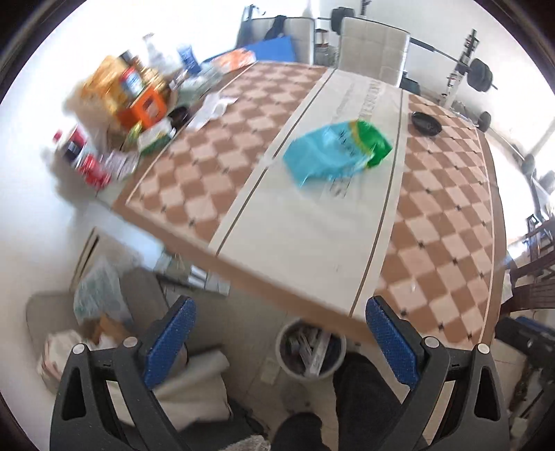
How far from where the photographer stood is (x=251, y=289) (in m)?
0.315

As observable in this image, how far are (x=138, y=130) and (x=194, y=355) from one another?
2.479 feet

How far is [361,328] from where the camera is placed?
0.276m

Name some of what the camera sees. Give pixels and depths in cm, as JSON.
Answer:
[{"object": "white bin", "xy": [310, 350], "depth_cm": 73.7}, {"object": "checkered table", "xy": [194, 194], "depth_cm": 39.0}, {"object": "blue-and-green plastic bag", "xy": [335, 151], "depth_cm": 35.7}, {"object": "dark dish", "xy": [426, 121], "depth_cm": 41.2}]

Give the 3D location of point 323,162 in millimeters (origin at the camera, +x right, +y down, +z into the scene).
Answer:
(78, -125, 353)

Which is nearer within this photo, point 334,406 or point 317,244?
point 317,244

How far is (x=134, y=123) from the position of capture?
17.23 inches

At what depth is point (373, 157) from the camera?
35.6cm

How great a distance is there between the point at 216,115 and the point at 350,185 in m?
0.380

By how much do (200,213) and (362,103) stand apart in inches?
19.18

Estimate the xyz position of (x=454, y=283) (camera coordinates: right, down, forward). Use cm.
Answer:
(31.5, 8.9, 27.7)

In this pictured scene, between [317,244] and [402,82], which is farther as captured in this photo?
[402,82]

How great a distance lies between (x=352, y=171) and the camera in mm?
355

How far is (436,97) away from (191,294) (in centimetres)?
292.5

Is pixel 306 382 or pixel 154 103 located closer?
pixel 154 103

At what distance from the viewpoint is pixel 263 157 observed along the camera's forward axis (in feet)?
1.329

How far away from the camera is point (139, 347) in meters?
0.062

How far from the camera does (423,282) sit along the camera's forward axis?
28.8 centimetres
